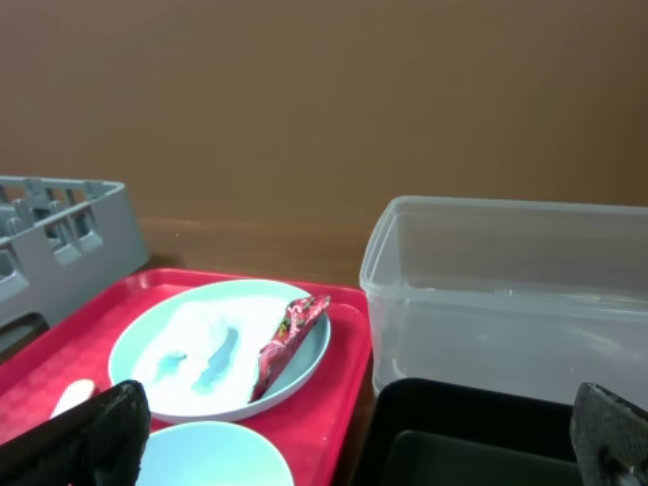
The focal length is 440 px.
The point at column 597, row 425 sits 8.1 cm from the camera.
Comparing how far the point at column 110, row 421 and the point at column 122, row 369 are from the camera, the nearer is the point at column 110, row 421.
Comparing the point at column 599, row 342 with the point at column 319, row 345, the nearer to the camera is the point at column 599, row 342.
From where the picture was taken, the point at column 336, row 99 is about 57.2 cm away.
